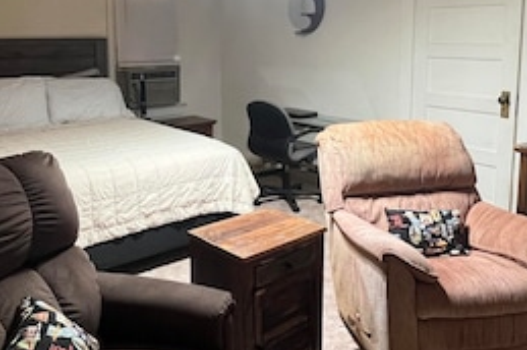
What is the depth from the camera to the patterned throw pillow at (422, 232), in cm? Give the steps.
Opposite edges: (388, 230), (468, 231)
Physical span parallel to the image plane ≈ 34.9 cm
Span in the image = sqrt((468 - 388)^2 + (231 - 230)^2) = 80 px
Focal length ≈ 570 px
Depth = focal length * physical span / span in the image = 570 * 34.9 / 80 = 248.7 cm
